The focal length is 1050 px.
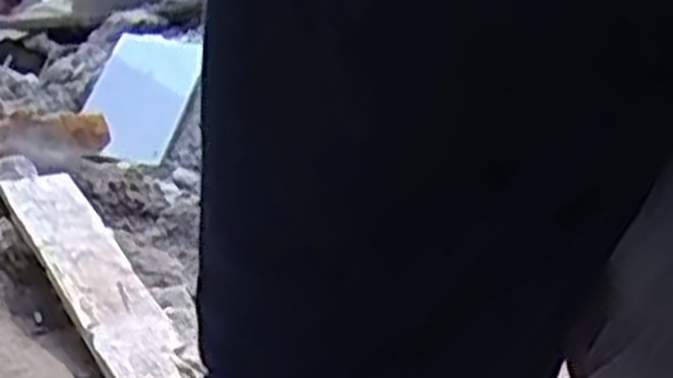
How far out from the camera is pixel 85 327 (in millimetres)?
808

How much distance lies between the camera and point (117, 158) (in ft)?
3.48

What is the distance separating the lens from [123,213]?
1.00 m

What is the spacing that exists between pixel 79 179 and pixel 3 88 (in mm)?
254

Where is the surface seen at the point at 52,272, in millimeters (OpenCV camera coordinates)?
(-237, 70, 863)

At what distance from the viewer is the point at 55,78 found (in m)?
1.19

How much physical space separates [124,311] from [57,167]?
0.787 feet

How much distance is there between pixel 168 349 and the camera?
0.81m

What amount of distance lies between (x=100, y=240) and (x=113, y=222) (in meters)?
0.07

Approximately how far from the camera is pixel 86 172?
3.308 feet

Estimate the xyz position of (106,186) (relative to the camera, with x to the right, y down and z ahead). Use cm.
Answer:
(-22.3, -0.2, 101.0)

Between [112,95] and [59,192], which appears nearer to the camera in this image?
[59,192]

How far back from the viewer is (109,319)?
2.715 feet

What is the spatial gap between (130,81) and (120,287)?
12.67 inches

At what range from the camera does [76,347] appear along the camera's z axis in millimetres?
853

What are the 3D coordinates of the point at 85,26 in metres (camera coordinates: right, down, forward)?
(-0.326, -0.212, 1.352)

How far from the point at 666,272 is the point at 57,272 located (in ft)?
2.38

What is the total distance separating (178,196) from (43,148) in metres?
0.14

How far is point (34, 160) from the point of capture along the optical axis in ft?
3.27
